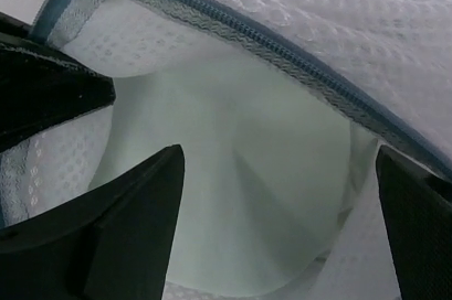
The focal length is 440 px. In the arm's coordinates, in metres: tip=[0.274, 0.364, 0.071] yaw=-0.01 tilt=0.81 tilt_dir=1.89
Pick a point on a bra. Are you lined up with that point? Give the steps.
Bra: pixel (251, 140)
Going straight down, the gripper lands at: (314, 117)
Gap right in the picture ≈ -0.031 m
Gap up in the picture ≈ -0.013 m
Picture right, in the arm's axes = (cos(yaw), sin(yaw)) = (cos(-0.01), sin(-0.01)) = (1.000, -0.010)
Picture up, in the arm's axes = (-sin(yaw), cos(yaw)) = (0.010, 1.000)
Move = gap right * picture right + gap up * picture up = -0.031 * (1.000, -0.010) + (-0.013) * (0.010, 1.000) = (-0.031, -0.013) m
Target = tip + move = (0.274, 0.364) + (-0.031, -0.013) = (0.243, 0.351) m
Length of the move = sqrt((-0.031)^2 + (-0.013)^2) = 0.034 m
Lined up (within 0.02 m)? 0.034 >= 0.02, so no
